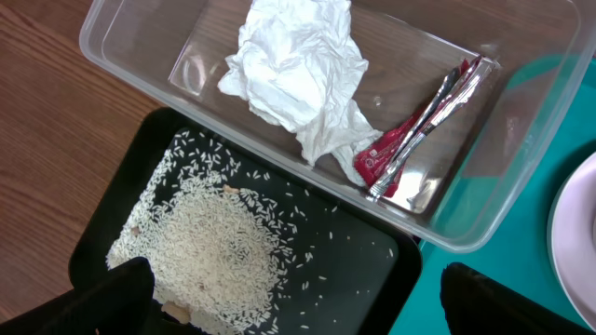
Is the rice grains located at 214,247 left or right of the robot hand?
Answer:
Left
How far must the end effector travel sideways and vertically to aim directly at the black tray located at 373,278?
Answer:
Right by 69 millimeters; down by 140 millimeters
On which side, left or right, of the fingers is the red wrapper located at 420,130?
Answer:
Right
Given the gripper's current pointing direction, how far ahead of the fingertips is the rice grains located at 214,247?
Answer:
161 millimeters
how far ahead of the gripper tips is the red wrapper located at 420,130 along its axis
Answer:
155 millimeters
